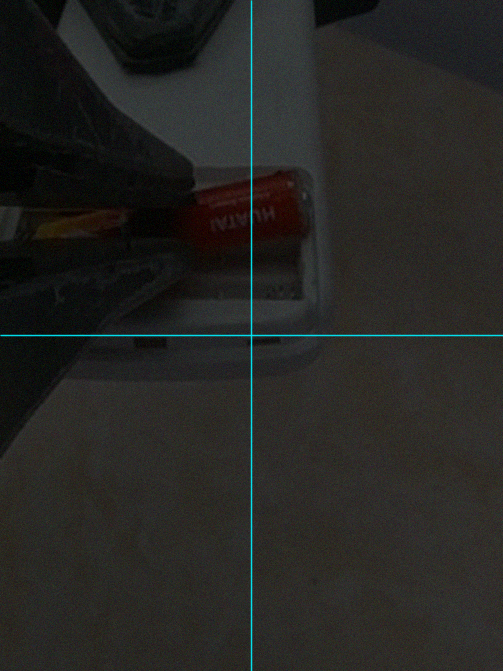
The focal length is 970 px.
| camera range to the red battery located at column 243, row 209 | 14.7 centimeters |
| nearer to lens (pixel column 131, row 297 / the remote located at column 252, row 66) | Pixel column 131, row 297 |
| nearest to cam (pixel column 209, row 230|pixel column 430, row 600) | Pixel column 209, row 230 |
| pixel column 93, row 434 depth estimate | 50.1 centimeters |
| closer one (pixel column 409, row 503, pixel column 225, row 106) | Pixel column 225, row 106 |
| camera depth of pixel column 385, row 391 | 57.6 centimeters |
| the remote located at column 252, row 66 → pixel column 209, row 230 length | 5.0 centimeters |
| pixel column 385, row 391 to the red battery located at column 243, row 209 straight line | 43.9 centimeters |
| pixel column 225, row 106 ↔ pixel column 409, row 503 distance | 40.1 centimeters |
